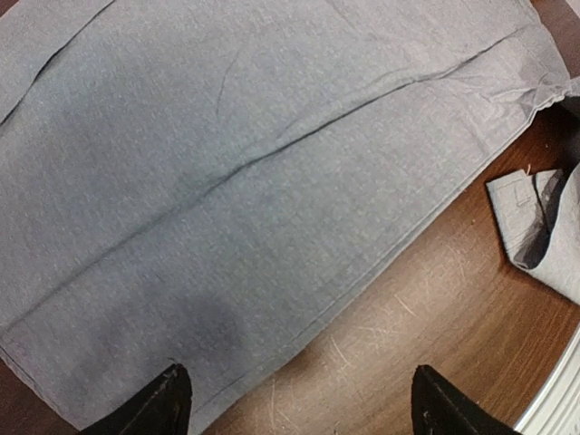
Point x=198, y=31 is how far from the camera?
15.8 centimetres
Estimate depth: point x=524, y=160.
19.8 centimetres
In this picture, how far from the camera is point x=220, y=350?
14.1 centimetres
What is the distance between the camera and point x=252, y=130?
15.5 centimetres
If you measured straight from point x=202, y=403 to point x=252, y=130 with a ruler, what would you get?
14.6 centimetres
